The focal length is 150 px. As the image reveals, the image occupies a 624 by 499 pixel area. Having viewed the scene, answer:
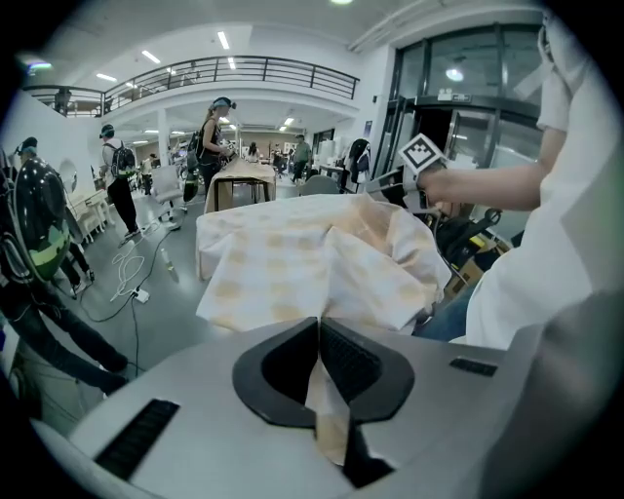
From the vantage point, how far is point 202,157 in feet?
4.14

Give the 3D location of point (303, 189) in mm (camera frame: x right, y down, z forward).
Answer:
(-138, -662, 1612)

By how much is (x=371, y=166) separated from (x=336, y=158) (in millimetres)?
1264

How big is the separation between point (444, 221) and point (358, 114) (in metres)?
4.19

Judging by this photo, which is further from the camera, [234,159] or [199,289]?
[234,159]

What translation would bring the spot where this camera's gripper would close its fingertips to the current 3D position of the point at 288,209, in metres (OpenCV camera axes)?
(-0.127, -0.219, 0.506)

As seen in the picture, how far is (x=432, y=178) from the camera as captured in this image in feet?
0.76

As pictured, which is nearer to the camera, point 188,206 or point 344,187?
point 188,206

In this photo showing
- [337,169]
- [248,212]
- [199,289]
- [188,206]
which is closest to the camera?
[248,212]

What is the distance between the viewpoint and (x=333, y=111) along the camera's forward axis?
3344 mm

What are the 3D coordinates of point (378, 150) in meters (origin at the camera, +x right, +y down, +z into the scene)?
(1.641, -2.533, 3.268)

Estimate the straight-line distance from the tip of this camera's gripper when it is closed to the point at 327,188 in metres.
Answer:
1.62

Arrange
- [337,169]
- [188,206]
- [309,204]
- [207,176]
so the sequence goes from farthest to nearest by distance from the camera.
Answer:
[337,169] → [188,206] → [207,176] → [309,204]

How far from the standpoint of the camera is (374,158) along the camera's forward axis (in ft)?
11.04

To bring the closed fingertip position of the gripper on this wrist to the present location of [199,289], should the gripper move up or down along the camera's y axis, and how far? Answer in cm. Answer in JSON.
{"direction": "down", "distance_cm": 30.9}

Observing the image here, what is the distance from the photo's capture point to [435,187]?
0.773ft

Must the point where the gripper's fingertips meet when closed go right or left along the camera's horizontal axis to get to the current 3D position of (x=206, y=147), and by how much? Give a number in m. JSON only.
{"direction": "left", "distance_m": 1.197}

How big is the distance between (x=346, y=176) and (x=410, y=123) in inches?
86.14

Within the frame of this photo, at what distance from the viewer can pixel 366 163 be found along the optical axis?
3.14 metres

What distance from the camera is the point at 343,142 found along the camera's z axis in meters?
3.88

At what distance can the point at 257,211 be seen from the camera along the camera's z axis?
1.833 feet

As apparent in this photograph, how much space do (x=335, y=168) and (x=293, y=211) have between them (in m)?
3.20

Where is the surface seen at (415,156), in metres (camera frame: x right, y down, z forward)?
(0.202, -0.185, 0.236)

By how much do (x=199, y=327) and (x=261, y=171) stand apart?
1699 mm

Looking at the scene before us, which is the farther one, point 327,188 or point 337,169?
point 337,169

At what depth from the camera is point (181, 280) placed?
1.06 m

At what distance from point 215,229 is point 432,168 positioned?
0.58 meters
